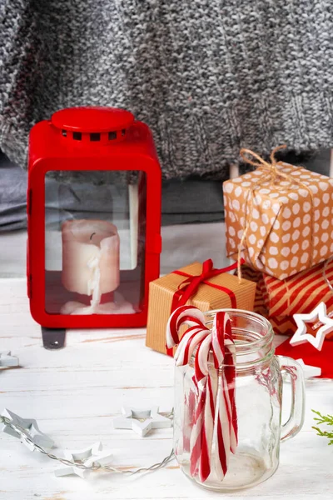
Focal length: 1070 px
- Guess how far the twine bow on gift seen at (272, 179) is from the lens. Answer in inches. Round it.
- 38 in
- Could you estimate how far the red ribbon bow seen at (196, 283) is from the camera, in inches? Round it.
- 36 in
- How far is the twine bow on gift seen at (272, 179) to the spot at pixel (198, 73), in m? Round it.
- 0.16 m
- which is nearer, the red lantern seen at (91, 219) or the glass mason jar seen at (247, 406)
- The glass mason jar
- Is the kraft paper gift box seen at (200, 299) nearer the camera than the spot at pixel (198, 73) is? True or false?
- True
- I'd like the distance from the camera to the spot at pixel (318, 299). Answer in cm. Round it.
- 94 cm
